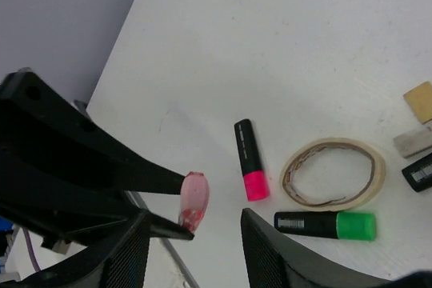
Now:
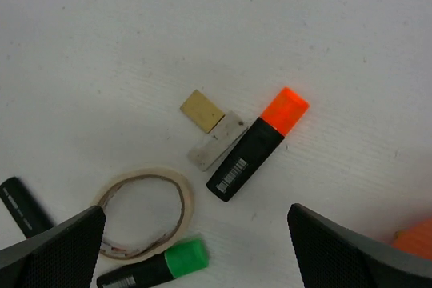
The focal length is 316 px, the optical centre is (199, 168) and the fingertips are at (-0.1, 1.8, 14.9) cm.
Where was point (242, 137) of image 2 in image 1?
out of view
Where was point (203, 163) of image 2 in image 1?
[406, 149]
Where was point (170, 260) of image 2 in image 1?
[340, 222]
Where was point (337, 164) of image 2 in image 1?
out of view
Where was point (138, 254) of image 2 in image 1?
[315, 204]
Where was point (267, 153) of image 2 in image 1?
out of view
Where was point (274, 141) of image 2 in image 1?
out of view
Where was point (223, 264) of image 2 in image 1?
[389, 248]
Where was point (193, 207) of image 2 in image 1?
[380, 185]
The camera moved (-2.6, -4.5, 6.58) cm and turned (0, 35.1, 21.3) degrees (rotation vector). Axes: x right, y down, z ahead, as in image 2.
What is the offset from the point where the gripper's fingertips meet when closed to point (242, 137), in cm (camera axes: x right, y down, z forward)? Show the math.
Same point in image 1: out of view, so can't triangulate
Depth ≈ 26.2 cm
Right of the camera = (x - centre x) × depth / focal length = (242 - 199) × 26.2 / 316 = 3.6 cm
Down from the camera = (y - centre y) × depth / focal length = (137 - 168) × 26.2 / 316 = -2.6 cm
Offset = (right, down, depth) - fingertips = (3.6, -2.6, 26.2) - (-0.1, 1.8, 14.9) = (3.7, -4.4, 11.3) cm
Would closing now pinch that exact spot? no
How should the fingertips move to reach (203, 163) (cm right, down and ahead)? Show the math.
Same point in image 1: (406, 149)
Lens distortion: small
Without the rotation = (406, 149) rotated by (0, -35.1, -21.3) degrees = (175, 122)
Parallax in y = 122 - 163 = -41 px
Pixels from centre = 122 - 168 = -46 px
Depth = (focal length × move down - pixels from centre × move ahead) / parallax = (316 × (-4.5) - (-46) × 6.58) / (-41) = (-1422 - (-302.68)) / (-41) = -1119.32 / (-41) = 27.3 cm
Right of the camera = (x - centre x) × depth / focal length = (203 - 199) × 27.3 / 316 = 0.3 cm
Down from the camera = (y - centre y) × depth / focal length = (163 - 168) × 27.3 / 316 = -0.4 cm
Offset = (right, down, depth) - fingertips = (0.3, -0.4, 27.3) - (-0.1, 1.8, 14.9) = (0.4, -2.2, 12.4) cm
Would closing now pinch that exact spot? no
